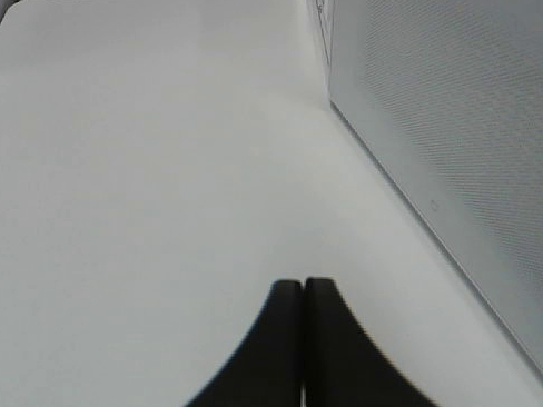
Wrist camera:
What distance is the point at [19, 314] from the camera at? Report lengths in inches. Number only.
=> 15.9
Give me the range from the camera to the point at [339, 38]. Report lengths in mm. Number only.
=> 452
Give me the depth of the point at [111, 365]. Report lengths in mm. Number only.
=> 377
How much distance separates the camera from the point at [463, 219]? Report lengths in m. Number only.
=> 0.370
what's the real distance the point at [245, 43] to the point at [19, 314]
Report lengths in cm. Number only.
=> 34.5
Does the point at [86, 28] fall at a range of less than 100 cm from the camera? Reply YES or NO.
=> YES
